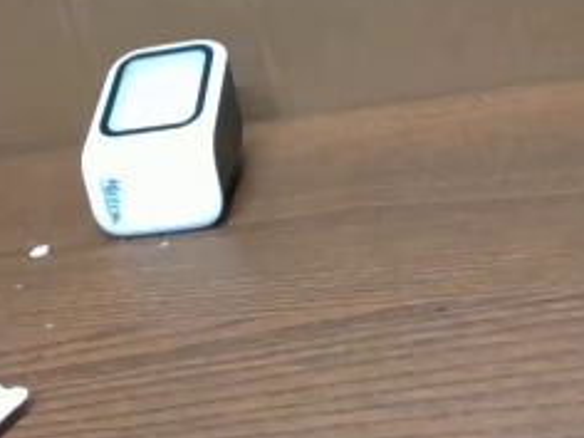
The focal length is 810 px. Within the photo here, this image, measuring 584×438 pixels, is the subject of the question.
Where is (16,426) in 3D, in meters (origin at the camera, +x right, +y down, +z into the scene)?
(-0.133, 0.100, 0.407)

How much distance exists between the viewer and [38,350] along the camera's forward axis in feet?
1.504

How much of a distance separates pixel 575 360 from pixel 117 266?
285 millimetres

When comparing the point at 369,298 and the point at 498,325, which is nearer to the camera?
the point at 498,325

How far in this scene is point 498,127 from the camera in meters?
0.565

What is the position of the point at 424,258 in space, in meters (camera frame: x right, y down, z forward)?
(0.074, 0.021, 0.452)

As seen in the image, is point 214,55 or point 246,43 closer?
point 214,55

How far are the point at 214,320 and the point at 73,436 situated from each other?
93 mm

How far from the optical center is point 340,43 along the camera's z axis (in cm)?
62.6

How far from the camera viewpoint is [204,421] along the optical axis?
38.1cm

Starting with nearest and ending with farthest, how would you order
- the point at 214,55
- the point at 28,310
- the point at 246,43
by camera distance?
the point at 28,310, the point at 214,55, the point at 246,43

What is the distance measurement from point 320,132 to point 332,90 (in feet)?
0.145

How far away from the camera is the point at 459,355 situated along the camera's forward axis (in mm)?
379

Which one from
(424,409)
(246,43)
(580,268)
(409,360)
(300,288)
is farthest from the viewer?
(246,43)

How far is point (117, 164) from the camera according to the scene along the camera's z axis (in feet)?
1.702

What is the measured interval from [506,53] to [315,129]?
16.0cm

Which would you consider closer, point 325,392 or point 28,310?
point 325,392

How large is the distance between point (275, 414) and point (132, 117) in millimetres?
247

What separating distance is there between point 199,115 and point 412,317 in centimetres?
20.4

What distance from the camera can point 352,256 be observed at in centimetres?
47.0

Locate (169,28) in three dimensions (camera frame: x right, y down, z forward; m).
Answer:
(-0.099, -0.155, 0.644)

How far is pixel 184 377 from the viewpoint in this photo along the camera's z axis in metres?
0.410

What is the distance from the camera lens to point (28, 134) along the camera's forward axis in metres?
0.720
